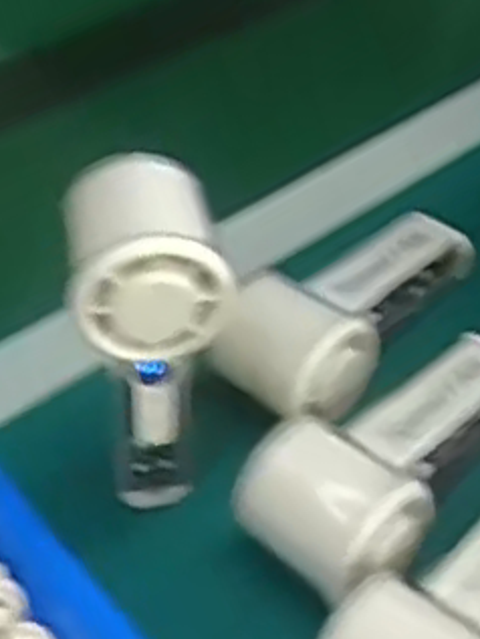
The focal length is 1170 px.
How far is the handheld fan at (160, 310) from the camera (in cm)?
46.1
